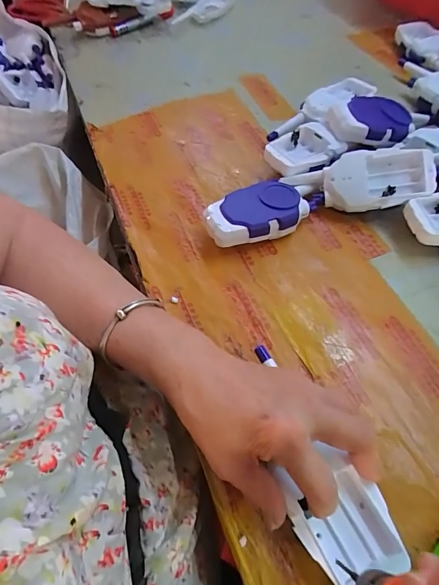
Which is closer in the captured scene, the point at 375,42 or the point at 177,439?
the point at 177,439

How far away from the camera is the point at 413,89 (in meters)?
0.502

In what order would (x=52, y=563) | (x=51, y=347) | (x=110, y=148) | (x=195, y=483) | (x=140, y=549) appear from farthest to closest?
(x=110, y=148) > (x=195, y=483) > (x=140, y=549) > (x=51, y=347) > (x=52, y=563)

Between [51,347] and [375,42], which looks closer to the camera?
[51,347]

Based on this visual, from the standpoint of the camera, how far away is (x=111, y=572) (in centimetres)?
18.0

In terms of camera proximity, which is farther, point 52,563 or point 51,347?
point 51,347

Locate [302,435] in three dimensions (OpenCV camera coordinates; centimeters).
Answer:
(4.5, 7.8, 19.1)

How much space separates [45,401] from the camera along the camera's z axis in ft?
0.575

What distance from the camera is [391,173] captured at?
387mm

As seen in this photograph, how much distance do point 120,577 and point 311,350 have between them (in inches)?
8.44

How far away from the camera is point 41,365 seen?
7.14 inches

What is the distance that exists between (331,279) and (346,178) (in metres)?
0.112

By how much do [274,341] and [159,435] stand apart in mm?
130

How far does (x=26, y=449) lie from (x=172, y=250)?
25.7 cm

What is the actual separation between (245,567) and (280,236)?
289 millimetres

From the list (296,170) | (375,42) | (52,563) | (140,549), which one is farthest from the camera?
(375,42)

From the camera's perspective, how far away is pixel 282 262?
1.226 ft

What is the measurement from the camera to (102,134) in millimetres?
491

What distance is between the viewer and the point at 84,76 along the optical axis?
0.615m

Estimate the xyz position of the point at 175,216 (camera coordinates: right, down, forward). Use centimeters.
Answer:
(-5.2, -9.0, 41.6)

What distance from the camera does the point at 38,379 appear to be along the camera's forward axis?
17.4 cm

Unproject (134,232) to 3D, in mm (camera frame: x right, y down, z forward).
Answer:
(-97, -69, 403)

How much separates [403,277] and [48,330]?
1.066 feet
